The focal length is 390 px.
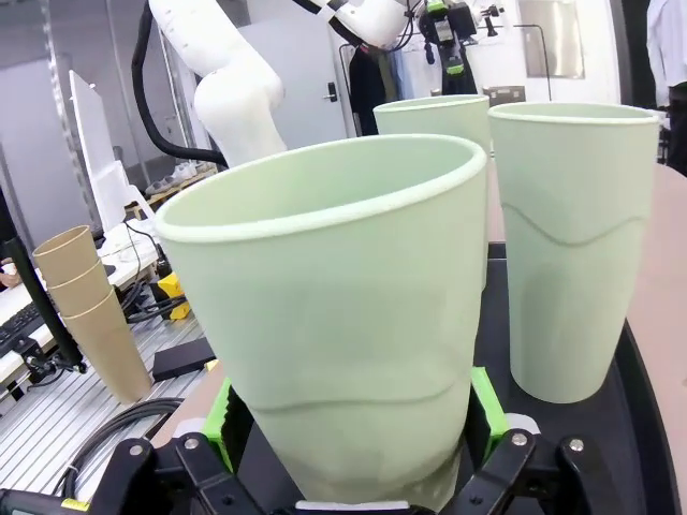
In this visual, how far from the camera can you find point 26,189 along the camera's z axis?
1834mm

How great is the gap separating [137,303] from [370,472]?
70.3cm

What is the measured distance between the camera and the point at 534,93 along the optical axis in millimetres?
3140

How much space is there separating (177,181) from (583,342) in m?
3.025

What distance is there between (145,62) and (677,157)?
3894mm

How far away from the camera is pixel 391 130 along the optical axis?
0.841ft

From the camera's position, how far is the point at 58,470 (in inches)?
13.68

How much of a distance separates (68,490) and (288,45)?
4245mm

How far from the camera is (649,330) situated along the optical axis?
227 mm

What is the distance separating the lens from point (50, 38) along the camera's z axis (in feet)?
5.862

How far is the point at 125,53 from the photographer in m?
2.478

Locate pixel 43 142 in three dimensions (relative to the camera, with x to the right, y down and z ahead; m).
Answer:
(-2.011, -0.833, 1.911)

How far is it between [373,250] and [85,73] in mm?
3192

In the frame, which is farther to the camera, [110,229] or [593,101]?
[593,101]

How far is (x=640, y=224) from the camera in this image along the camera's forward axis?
0.138 meters

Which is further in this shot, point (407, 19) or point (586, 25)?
point (586, 25)

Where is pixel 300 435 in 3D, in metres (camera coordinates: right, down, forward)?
(-0.012, 0.042, 0.093)

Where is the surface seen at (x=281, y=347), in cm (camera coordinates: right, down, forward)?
(-1.3, 1.5, 7.4)

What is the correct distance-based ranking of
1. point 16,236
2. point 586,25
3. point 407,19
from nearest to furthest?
point 16,236 < point 407,19 < point 586,25

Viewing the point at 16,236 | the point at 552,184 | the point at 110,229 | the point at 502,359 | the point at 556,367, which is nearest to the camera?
the point at 552,184

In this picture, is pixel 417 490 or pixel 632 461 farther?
pixel 632 461

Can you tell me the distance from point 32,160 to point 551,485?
2842 mm

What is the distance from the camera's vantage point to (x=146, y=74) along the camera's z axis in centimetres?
275.8
